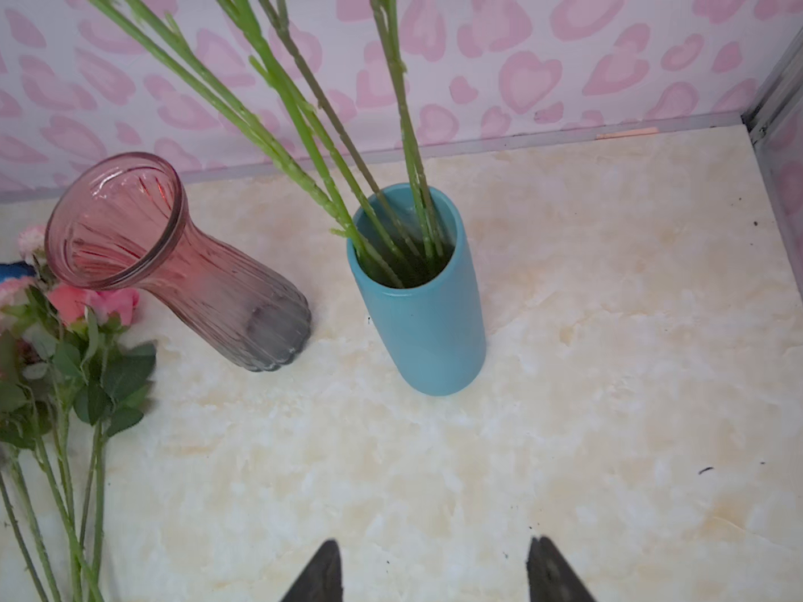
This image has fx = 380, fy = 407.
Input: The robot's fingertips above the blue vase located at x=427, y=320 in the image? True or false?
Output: False.
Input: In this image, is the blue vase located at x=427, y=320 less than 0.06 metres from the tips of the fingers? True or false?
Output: False.
